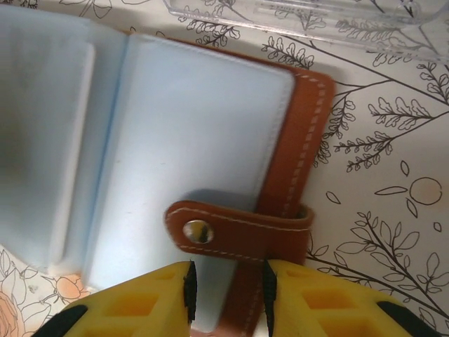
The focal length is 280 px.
1. In a straight line, how far is the snap strap at column 238, row 228 from the fingertips?
about 1.9 cm
